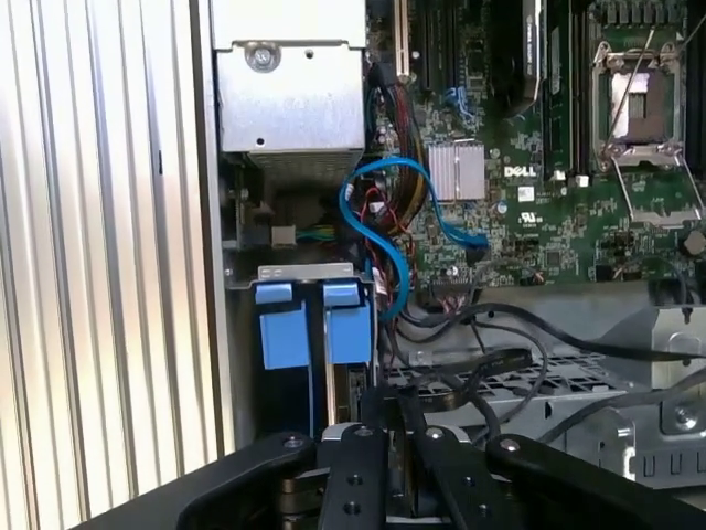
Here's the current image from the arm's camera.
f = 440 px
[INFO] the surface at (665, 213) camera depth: 367 mm.
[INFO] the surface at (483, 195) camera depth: 343 mm.
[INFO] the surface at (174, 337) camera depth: 346 mm.
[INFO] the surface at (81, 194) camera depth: 331 mm.
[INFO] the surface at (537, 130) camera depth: 351 mm.
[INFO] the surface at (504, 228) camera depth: 354 mm.
